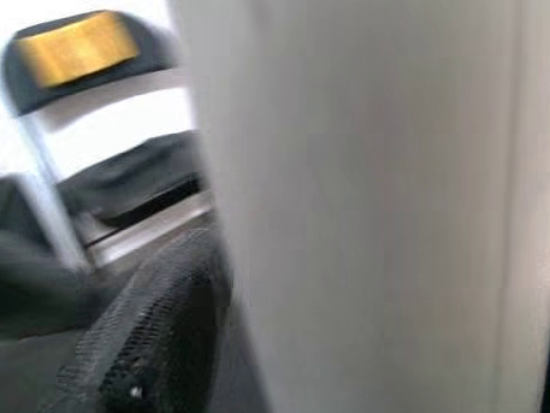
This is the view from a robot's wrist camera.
**Using depth, how far is pixel [152, 296] from pixel [293, 388] (m)?**
0.023 meters

**Using depth, how far is pixel [172, 328] from pixel [409, 98] (m)?**
0.044 meters

**Using depth, how far is pixel [152, 329] from pixel [482, 76] (m)?**
0.050 meters

